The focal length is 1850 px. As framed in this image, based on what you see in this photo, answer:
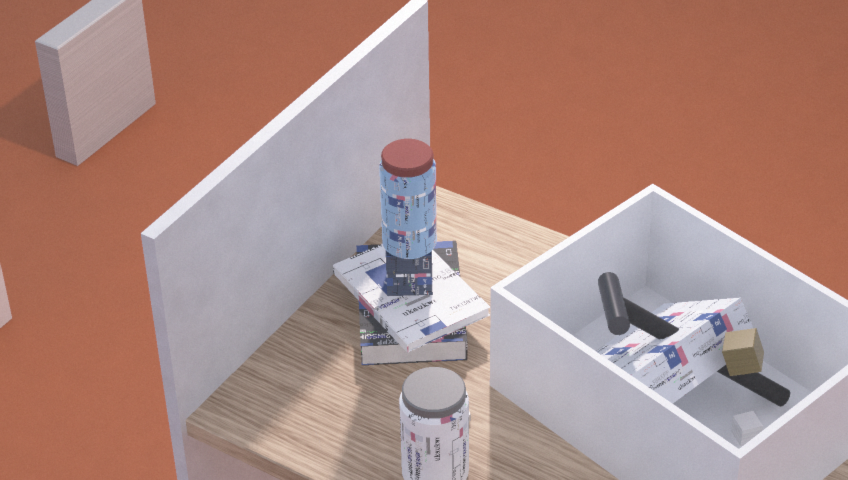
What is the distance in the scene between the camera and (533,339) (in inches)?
89.90

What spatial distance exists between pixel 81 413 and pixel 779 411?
1617mm

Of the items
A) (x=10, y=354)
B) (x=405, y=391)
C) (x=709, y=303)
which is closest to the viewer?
(x=405, y=391)

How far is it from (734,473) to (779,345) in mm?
343

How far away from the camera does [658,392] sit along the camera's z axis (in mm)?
2244

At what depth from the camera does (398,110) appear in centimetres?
258.7

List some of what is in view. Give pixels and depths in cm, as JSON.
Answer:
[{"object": "jar", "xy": [434, 425], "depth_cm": 218.3}, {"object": "hammer", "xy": [664, 329], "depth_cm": 230.1}]

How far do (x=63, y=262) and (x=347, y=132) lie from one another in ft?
5.092

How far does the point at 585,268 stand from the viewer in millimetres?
2420

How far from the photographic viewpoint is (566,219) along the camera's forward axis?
3960 mm

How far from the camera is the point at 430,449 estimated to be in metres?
2.209

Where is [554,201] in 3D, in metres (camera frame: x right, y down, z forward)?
(0.282, -0.083, 4.007)

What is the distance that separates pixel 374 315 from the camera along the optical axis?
2461mm

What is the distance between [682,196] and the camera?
13.167ft

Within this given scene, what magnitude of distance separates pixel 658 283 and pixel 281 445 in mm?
572

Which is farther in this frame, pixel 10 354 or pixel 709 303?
pixel 10 354

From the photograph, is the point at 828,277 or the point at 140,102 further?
the point at 140,102

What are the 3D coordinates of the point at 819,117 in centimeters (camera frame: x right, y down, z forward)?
(90.2, -27.9, 422.5)
